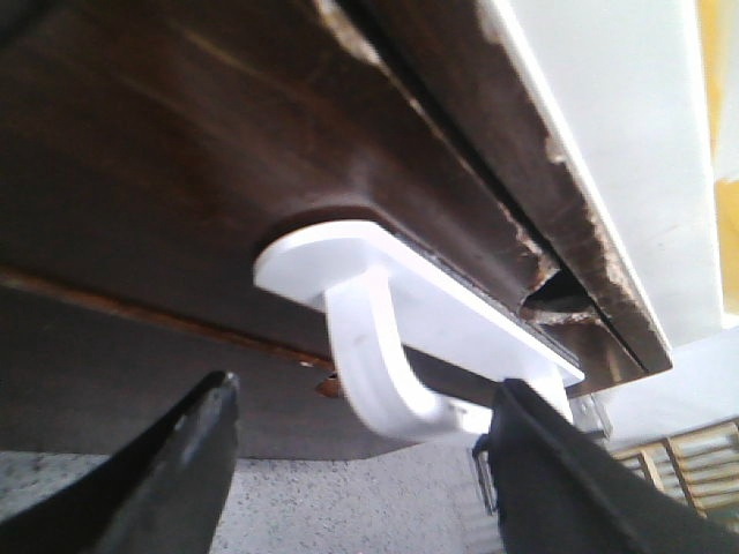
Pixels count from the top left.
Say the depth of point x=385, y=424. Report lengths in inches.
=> 5 in
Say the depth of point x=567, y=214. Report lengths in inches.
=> 5 in
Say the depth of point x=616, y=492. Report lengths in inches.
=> 3 in
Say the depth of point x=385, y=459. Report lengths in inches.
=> 17 in
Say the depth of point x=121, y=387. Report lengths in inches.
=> 6 in
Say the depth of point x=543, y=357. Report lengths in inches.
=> 8 in
